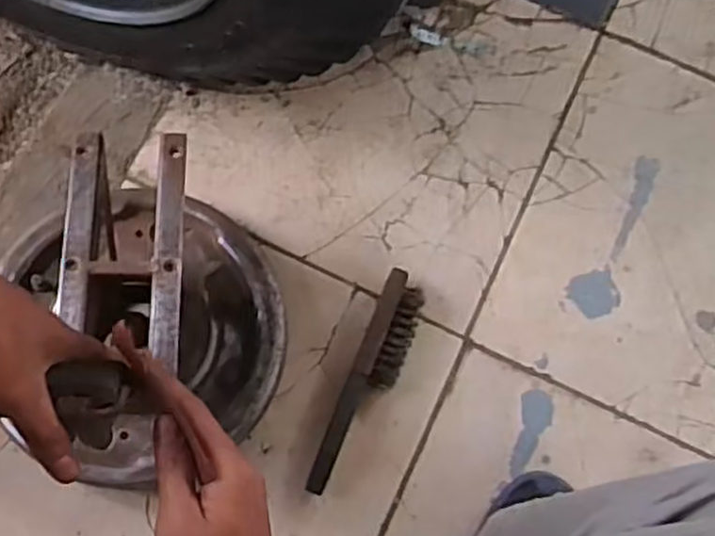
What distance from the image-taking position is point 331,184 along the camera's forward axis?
0.842 metres

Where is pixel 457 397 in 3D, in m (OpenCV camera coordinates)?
(0.095, 0.134, 0.792)

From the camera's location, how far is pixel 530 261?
847 millimetres

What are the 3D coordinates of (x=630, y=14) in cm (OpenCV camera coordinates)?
(29.7, -28.2, 95.4)

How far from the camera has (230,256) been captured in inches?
30.12

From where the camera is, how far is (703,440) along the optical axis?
0.815 meters

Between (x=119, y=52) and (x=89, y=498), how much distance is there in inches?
17.86

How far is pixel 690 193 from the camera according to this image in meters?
0.891

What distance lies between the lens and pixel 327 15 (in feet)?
1.910

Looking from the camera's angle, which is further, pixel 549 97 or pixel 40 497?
pixel 549 97

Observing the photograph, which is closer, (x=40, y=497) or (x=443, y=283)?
(x=40, y=497)

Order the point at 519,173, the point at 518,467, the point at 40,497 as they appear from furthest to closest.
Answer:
1. the point at 519,173
2. the point at 518,467
3. the point at 40,497

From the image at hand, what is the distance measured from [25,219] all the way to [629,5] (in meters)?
0.722

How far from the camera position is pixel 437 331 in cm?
79.6

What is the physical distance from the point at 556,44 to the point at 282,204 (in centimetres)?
37.0

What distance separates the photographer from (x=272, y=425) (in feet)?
2.442

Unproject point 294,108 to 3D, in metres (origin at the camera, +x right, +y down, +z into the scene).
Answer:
(-0.078, -0.177, 0.872)

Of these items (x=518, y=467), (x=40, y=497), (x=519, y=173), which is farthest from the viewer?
(x=519, y=173)

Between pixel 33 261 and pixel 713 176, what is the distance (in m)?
0.726

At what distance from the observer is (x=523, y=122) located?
909 mm

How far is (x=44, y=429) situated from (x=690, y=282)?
28.02 inches

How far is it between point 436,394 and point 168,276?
316 millimetres
